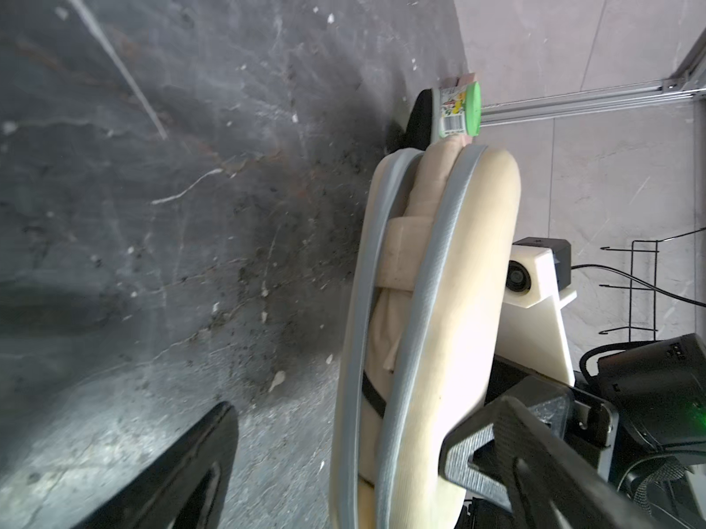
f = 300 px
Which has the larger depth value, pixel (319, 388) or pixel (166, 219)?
Pixel (319, 388)
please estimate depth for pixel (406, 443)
10.0 cm
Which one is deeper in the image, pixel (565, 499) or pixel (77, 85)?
Pixel (77, 85)
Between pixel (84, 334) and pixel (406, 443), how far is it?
10.8 cm
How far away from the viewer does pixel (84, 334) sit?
9.8 cm
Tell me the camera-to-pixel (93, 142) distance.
9.5 cm
